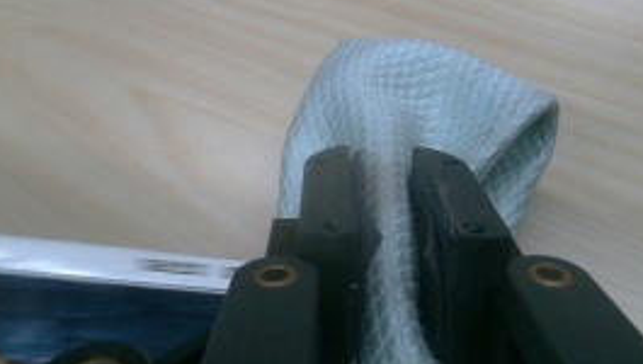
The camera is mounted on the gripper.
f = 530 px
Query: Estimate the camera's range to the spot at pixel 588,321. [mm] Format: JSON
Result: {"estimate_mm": 61}
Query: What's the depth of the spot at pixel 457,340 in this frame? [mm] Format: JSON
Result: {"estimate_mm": 78}
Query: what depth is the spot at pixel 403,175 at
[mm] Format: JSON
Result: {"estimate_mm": 96}
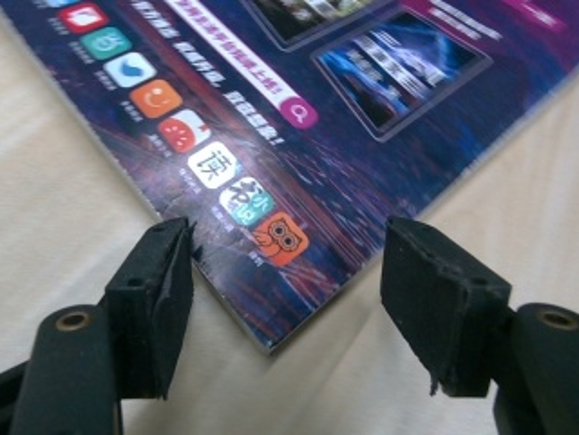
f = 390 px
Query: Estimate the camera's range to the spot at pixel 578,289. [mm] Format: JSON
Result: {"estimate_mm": 133}
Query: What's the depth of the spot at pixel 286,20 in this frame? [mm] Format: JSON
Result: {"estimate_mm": 154}
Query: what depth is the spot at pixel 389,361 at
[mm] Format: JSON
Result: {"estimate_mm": 110}
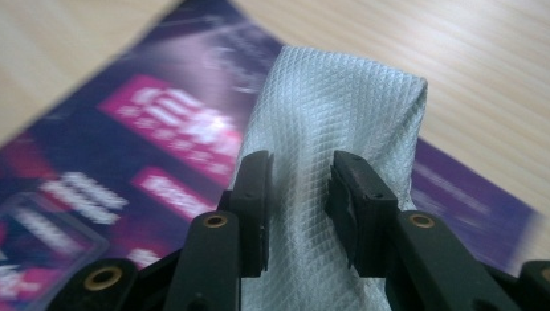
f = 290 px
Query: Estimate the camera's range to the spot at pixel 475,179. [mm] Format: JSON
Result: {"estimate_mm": 129}
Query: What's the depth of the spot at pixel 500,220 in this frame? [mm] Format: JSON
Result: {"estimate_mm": 120}
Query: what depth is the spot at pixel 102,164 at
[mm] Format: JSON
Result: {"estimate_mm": 120}
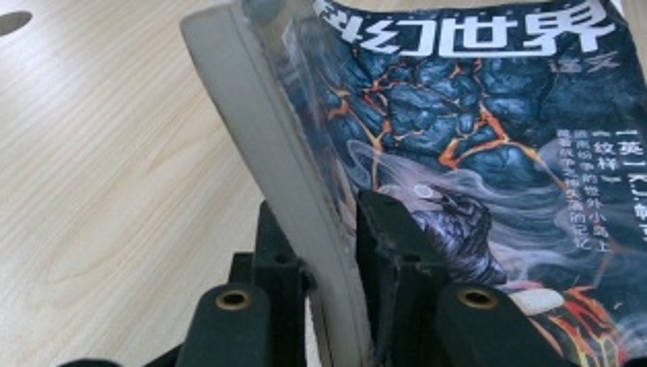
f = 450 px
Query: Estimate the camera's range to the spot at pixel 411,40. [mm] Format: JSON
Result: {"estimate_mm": 268}
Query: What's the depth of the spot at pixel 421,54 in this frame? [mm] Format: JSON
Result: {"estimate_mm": 257}
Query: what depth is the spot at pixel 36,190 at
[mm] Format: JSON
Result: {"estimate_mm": 220}
